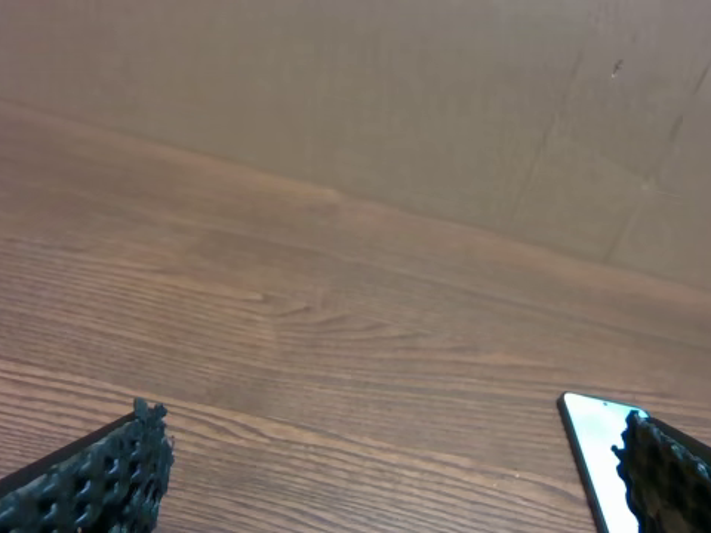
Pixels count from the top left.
From the lens, point column 536, row 410 is about 0.355 metres away.
The range from the camera to point column 347, row 172 is 0.617 metres.
The depth gap between point column 637, row 45 and the farther point column 165, row 150 is 0.108 metres.
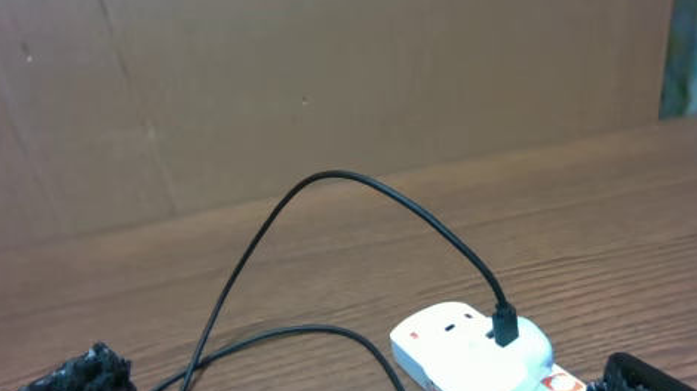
From the lens, point column 631, row 286 is about 0.360 metres away.
The range from the camera to point column 218, row 175 is 0.626 metres.
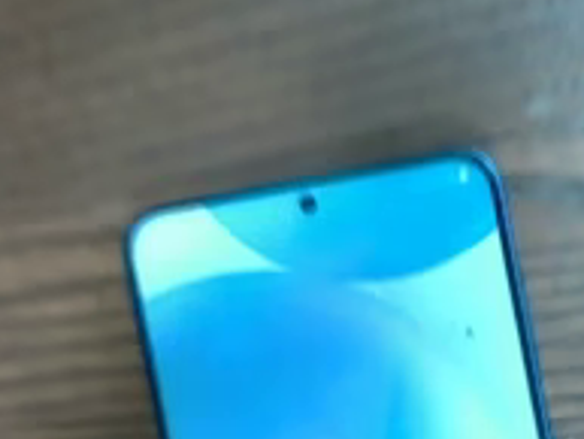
From the lens, point column 540, row 219 is about 0.197 metres away.
The range from the camera to point column 570, row 40 is 0.194 metres.
